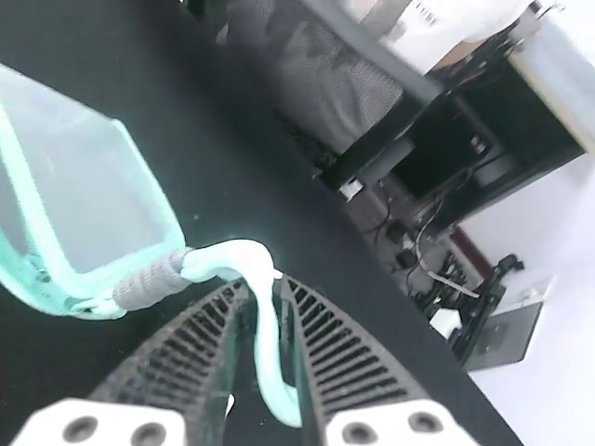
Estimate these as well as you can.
What distance separates the spot at (320, 242) from the spot at (259, 213), in millimeters? Reply in plain English.
That's roughly 79 mm.
Is the distance from the camera to the spot at (259, 213) greater than the distance to the spot at (250, 409)? Reply YES or NO.
YES
Determine whether the spot at (195, 236) is positioned at a distance of less than 200 mm from the camera. Reply YES or NO.
NO
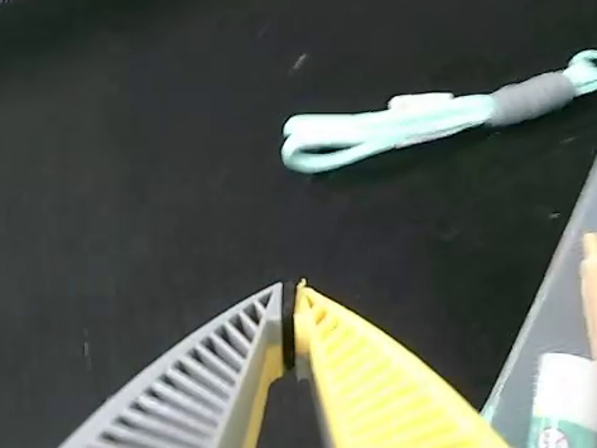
What distance separates the spot at (120, 410) from the spot at (367, 341), in millimeters? Reply in plain English.
That's roughly 48 mm.
Is the distance from the camera to the spot at (449, 418) greater than the distance to the spot at (528, 35)? Reply YES or NO.
NO
Determine whether the spot at (367, 341) is positioned at a distance of less than 83 mm from the camera. Reply YES or NO.
NO
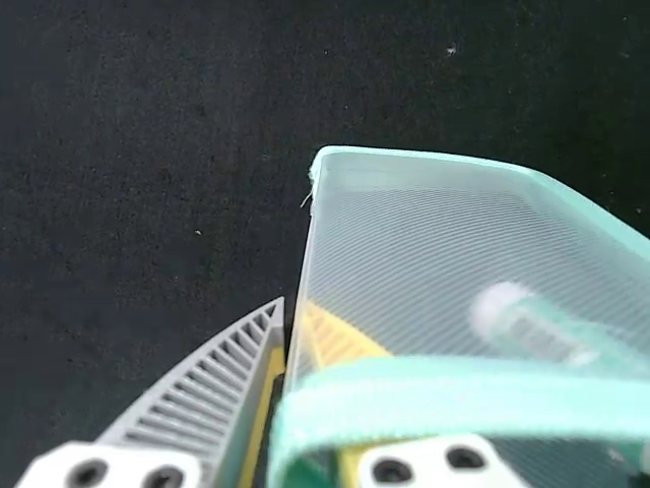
What distance separates the translucent pouch at (427, 245) from the spot at (140, 50), in millimeters? Reply in plain English.
That's roughly 203 mm.
Is the distance from the camera to the spot at (112, 312) greater than the distance to the translucent pouch at (427, 245)? Reply YES or NO.
YES
Determine whether the spot at (140, 50) is positioned at a distance of less than 120 mm from the camera. Reply YES or NO.
NO
